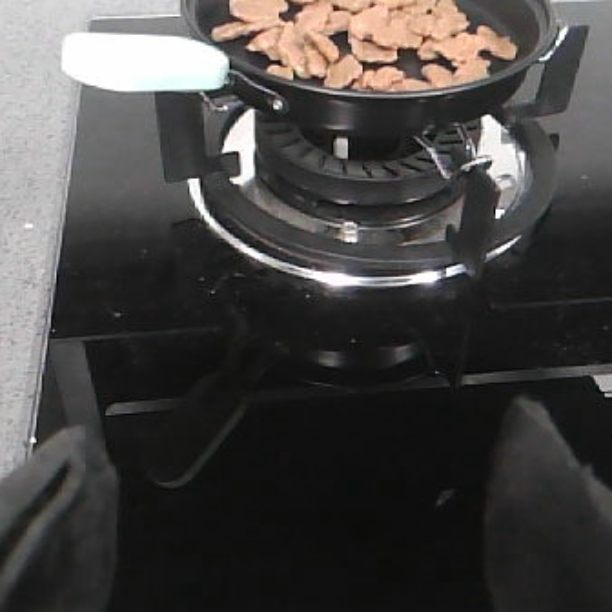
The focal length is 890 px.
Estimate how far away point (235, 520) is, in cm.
31.1
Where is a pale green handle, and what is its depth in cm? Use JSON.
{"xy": [119, 62], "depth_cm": 29.2}
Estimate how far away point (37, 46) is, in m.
0.550
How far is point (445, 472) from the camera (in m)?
0.327
